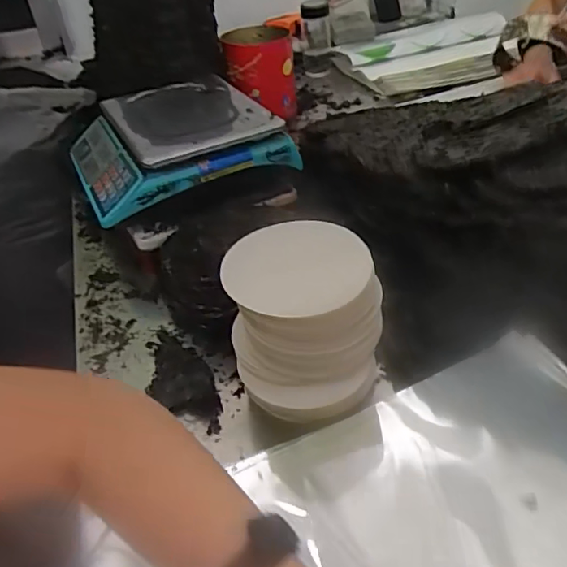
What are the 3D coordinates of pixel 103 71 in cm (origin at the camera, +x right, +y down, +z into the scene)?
(-47.0, -55.3, 142.4)

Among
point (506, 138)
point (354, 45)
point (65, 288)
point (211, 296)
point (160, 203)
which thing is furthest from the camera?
point (354, 45)

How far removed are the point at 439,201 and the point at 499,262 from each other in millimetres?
107

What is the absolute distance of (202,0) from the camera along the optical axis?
1131mm

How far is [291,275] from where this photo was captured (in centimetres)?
53.5

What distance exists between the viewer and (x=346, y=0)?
5.562 ft

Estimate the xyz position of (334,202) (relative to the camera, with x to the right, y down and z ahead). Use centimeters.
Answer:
(7.8, -12.4, 84.0)

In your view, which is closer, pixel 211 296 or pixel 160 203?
pixel 211 296

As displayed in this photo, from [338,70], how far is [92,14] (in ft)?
2.160

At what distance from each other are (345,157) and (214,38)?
53.0 cm

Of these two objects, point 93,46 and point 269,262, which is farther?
point 93,46

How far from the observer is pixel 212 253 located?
0.707 metres

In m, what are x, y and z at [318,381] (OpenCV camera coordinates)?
(0.036, 0.101, 0.561)

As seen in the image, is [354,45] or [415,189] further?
[354,45]

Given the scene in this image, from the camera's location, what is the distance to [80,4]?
132.6cm

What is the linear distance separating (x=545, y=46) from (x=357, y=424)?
0.972 m

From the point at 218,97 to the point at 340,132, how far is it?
0.236 metres

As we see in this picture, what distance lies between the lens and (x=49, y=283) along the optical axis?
1348 mm

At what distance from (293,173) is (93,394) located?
0.646 metres

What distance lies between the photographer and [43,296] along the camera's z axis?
4.425ft

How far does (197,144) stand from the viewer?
0.838 metres

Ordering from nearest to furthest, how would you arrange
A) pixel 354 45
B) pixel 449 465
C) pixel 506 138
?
pixel 449 465, pixel 506 138, pixel 354 45

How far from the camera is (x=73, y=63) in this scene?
1.513 meters
